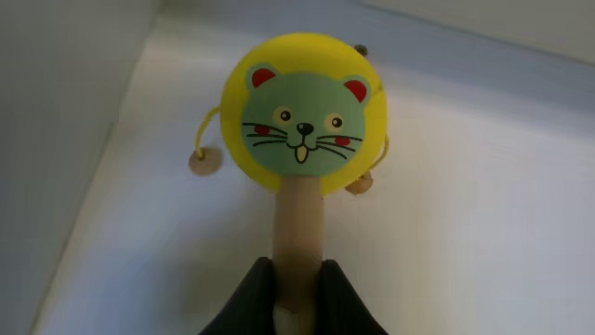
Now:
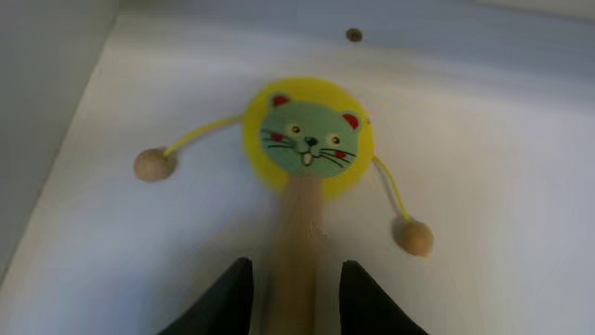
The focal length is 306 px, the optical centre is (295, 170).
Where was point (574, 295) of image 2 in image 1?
[518, 270]
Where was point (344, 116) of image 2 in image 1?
moved
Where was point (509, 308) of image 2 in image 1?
[470, 278]
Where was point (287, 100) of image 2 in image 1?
moved
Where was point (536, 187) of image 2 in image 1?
[497, 186]
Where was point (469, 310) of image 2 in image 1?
[441, 279]
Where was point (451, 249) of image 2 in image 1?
[429, 231]
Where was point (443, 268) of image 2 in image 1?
[422, 246]
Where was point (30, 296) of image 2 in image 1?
[87, 253]
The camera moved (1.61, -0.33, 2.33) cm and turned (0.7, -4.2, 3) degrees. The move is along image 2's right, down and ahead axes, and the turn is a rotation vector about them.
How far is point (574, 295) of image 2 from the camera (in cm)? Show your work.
Match in image 1: (518, 270)
Lens distortion: small
Without the rotation = (518, 270) rotated by (-0.7, 4.2, -3) degrees = (561, 267)
Disparity in y = 267 - 295 = -28 px
Pixels from centre = 267 - 170 = 97 px
Depth = (focal length * move down - pixels from centre * move ahead) / disparity = (306 * (-0.33) - 97 * 2.33) / (-28) = (-100.98 - 226.01) / (-28) = -326.99 / (-28) = 11.7 cm
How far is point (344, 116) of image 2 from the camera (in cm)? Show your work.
Match in image 1: it moved, so can't triangulate
Estimated depth ≈ 11.6 cm
